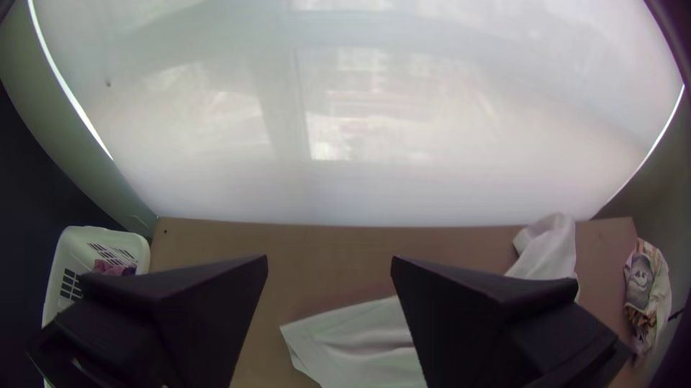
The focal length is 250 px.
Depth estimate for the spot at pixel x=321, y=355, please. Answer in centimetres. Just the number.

25.0

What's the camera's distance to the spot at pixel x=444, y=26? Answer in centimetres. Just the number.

27.9

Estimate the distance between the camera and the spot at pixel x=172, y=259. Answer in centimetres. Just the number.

32.0

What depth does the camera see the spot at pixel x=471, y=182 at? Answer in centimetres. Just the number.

57.6

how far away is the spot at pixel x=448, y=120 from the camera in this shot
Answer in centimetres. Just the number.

43.2

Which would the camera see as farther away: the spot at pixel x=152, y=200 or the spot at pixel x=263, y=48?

spot at pixel x=152, y=200

